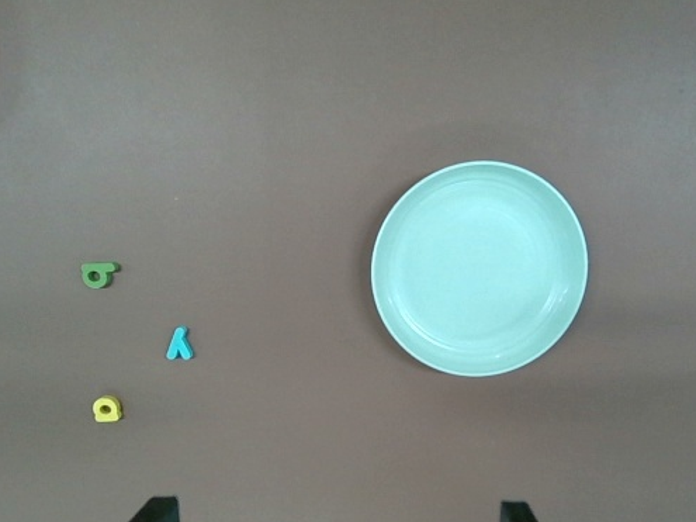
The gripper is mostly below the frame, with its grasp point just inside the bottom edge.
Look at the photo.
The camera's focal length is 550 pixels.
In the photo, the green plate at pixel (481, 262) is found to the right of the gripper.
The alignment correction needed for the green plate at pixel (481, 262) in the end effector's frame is 11 cm right and 7 cm up.
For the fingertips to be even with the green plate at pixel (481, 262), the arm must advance 36 cm.
